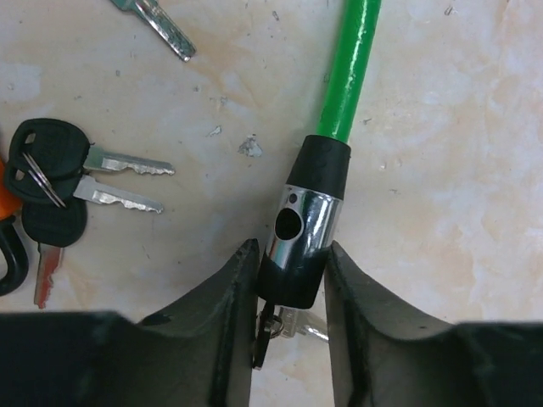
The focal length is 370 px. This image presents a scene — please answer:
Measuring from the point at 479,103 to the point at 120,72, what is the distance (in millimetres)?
138

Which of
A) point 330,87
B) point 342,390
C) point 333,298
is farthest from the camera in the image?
point 330,87

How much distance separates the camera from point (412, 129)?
143mm

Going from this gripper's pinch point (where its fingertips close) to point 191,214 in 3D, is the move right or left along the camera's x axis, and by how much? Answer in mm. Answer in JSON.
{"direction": "left", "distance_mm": 41}

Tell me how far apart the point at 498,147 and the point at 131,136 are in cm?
14.7

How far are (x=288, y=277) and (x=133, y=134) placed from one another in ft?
0.261

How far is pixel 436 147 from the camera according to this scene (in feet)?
0.475

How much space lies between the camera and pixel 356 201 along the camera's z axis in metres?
0.150

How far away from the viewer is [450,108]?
0.461 feet

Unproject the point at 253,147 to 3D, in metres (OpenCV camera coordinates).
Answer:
(-0.007, -0.022, 0.144)

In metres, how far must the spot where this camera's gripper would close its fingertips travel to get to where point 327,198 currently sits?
0.035

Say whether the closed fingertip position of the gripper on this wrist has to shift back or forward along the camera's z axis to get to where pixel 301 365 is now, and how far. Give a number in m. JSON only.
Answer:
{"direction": "forward", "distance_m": 0.022}

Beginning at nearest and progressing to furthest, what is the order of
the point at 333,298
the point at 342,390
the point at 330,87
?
the point at 342,390
the point at 333,298
the point at 330,87

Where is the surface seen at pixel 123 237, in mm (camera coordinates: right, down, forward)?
(-60, 14, 153)

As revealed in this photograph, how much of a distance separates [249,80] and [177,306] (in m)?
0.088

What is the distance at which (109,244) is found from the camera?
0.503 feet

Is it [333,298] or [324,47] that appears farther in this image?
[324,47]

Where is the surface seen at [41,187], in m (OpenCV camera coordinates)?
(-0.082, -0.006, 0.135)

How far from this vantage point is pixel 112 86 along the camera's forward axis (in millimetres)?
137

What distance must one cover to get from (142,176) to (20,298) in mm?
75

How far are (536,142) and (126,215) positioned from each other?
0.560ft

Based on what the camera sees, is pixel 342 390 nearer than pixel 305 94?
Yes

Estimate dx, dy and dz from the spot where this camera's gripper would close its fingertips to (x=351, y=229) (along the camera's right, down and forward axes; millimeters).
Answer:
(25, -8, 4)

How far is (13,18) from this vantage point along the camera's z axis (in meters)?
0.131

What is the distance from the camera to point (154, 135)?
14.2 centimetres

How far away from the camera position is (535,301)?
0.539 ft

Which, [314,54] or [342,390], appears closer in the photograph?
[342,390]
